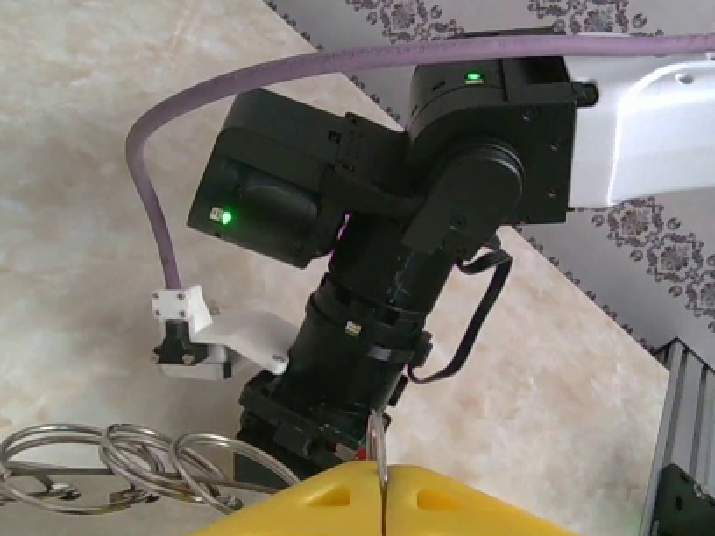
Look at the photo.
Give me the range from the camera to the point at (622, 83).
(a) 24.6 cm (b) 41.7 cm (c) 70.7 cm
(a) 24.6 cm
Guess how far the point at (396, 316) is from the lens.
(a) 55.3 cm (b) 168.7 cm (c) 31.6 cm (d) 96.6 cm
(c) 31.6 cm
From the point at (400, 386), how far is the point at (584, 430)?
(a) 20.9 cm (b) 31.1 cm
(b) 31.1 cm
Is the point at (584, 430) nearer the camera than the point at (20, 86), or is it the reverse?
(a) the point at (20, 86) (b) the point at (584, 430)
(a) the point at (20, 86)
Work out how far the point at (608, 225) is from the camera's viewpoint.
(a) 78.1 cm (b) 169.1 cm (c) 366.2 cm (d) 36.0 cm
(a) 78.1 cm
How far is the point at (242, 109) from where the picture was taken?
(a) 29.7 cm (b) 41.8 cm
(a) 29.7 cm
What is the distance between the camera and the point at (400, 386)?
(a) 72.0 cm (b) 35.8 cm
(b) 35.8 cm
